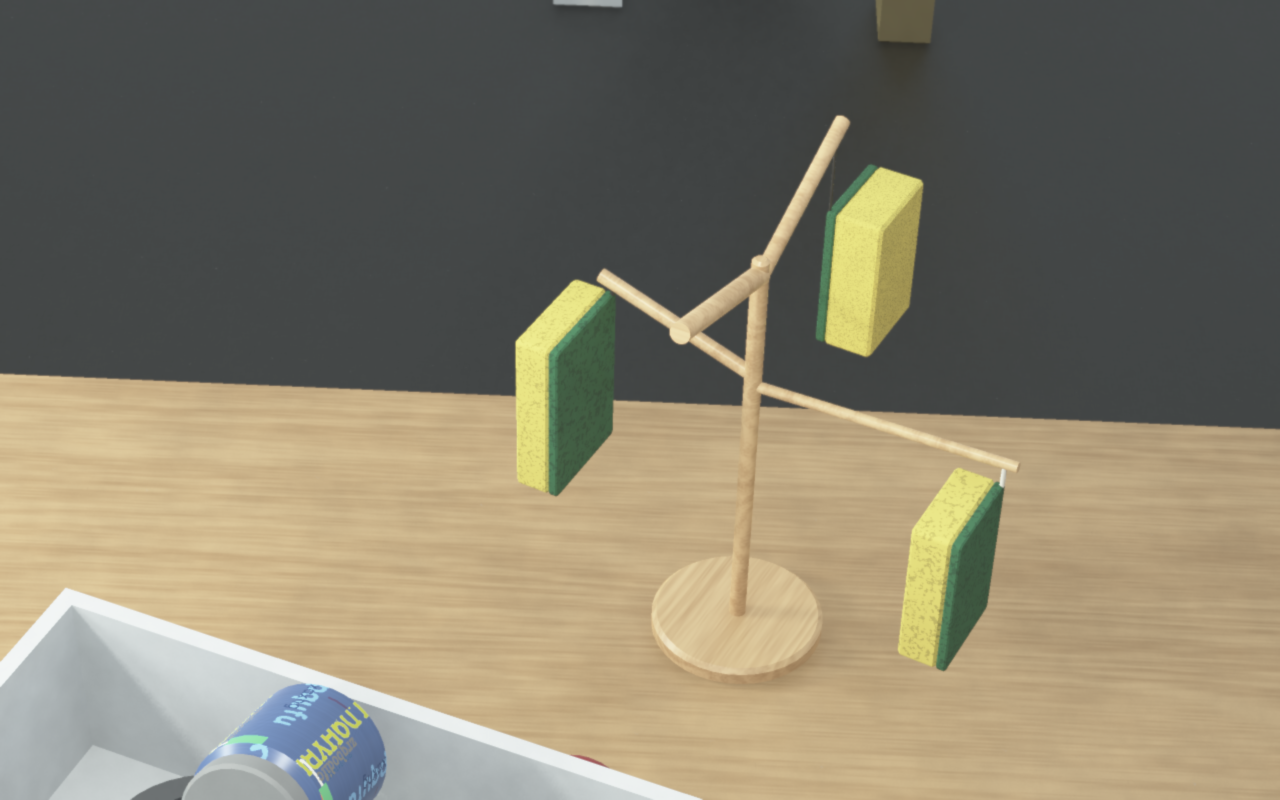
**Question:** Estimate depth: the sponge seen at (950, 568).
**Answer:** 1.49 m

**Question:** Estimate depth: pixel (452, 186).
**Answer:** 3.67 m

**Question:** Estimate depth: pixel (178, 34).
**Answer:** 3.97 m

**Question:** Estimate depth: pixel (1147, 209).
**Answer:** 3.67 m

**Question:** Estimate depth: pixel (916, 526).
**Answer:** 1.49 m

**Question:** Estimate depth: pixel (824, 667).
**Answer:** 1.67 m

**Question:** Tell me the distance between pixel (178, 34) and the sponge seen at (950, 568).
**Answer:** 2.70 m

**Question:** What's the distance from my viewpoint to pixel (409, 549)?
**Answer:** 1.74 m

